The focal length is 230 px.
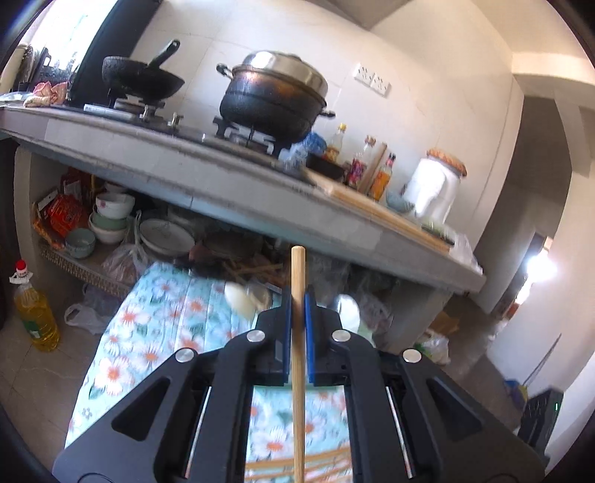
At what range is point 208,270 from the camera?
53.3 centimetres

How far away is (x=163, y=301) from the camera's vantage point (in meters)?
0.365

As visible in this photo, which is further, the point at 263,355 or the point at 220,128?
the point at 220,128

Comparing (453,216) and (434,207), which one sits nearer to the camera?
(434,207)

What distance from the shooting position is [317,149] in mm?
842

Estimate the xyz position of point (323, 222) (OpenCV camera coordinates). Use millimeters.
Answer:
(45, -25, 416)

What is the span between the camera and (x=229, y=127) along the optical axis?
1.885 feet

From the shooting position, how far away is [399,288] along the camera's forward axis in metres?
0.792

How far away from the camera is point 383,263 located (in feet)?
1.744

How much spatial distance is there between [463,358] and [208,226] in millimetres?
2373

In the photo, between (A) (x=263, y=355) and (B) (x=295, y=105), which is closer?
(A) (x=263, y=355)

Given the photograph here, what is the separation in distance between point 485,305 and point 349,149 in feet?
15.223

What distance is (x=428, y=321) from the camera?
72.3cm

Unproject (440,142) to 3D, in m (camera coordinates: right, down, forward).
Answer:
(0.764, -0.509, 0.983)

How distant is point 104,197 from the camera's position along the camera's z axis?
53.2 centimetres

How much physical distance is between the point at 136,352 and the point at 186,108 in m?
0.871

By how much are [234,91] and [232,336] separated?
1.801ft

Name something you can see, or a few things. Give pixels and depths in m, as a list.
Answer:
- wooden chopstick (298,297): 0.108 m
- wok (143,80): 0.374 m
- grey concrete counter (223,178): 0.351 m
- lidded black pot (273,99): 0.459 m
